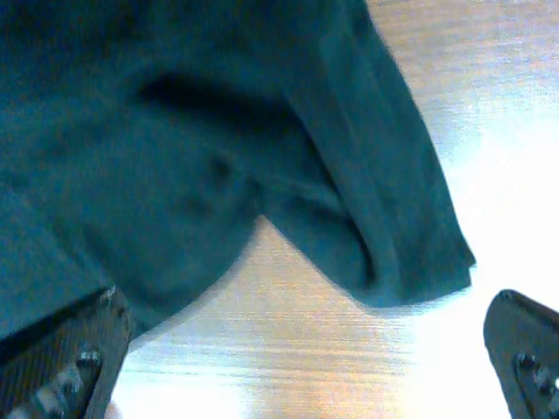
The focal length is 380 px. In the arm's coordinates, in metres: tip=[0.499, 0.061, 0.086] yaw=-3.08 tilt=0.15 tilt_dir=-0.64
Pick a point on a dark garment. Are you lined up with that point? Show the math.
Dark garment: at (150, 121)
Where the gripper would land: (329, 216)
Gap right in the picture: about -0.083 m
Gap up in the picture: about 0.044 m
Picture right, in the arm's axes = (cos(yaw), sin(yaw)) = (cos(-3.08), sin(-3.08)) = (-0.998, -0.062)
Picture up, in the arm's axes = (-sin(yaw), cos(yaw)) = (0.062, -0.998)
Move = gap right * picture right + gap up * picture up = -0.083 * (-0.998, -0.062) + 0.044 * (0.062, -0.998) = (0.086, -0.039) m
Target = tip + move = (0.499, 0.061) + (0.086, -0.039) = (0.585, 0.022) m
Distance to move = sqrt(0.086^2 + (-0.039)^2) = 0.094 m
Lined up (within 0.02 m)? 0.094 >= 0.02, so no
